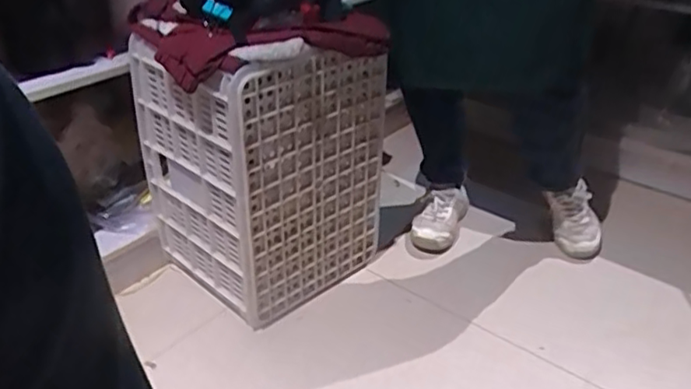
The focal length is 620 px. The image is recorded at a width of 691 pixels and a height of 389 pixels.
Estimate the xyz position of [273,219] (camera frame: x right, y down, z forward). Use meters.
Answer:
(-0.124, 0.044, 1.071)

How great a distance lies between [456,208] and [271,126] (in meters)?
0.59

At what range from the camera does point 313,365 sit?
1.10 meters

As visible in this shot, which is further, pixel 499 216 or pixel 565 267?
pixel 499 216

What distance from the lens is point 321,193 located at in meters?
1.14

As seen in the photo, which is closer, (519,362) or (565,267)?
(519,362)

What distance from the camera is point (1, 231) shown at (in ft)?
0.68

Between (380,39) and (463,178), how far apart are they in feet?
1.69

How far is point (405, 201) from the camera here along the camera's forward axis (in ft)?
4.96

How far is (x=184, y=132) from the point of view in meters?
1.05

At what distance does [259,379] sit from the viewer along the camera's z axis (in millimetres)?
1096

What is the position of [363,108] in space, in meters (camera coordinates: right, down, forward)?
(0.034, -0.158, 1.139)

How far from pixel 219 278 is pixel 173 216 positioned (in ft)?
0.51

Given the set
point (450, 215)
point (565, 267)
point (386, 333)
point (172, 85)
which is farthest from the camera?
point (450, 215)

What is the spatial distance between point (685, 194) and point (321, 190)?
0.84 meters

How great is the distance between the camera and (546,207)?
1.34m

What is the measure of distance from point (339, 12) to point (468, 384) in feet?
2.22

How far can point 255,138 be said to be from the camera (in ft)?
3.21

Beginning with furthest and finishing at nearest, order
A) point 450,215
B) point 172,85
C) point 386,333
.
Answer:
point 450,215
point 386,333
point 172,85

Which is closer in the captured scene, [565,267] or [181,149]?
[181,149]

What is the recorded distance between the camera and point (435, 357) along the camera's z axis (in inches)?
43.79

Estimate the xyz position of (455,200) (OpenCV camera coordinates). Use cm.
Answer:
(24.9, 1.3, 140.7)

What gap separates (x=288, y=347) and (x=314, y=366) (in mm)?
74
